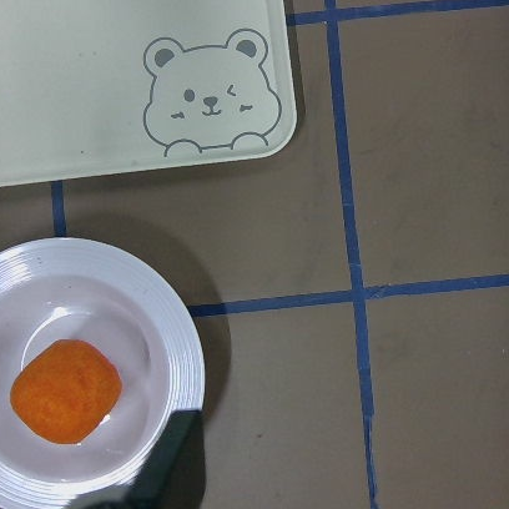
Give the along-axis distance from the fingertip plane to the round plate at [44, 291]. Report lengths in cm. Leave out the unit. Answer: 30.4
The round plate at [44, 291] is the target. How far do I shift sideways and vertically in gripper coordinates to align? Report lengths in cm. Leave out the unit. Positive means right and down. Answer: (-24.6, 4.2)
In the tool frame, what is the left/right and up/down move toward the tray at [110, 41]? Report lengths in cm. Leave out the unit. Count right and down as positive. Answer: (-20.1, -16.2)
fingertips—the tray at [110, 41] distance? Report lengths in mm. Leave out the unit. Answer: 433
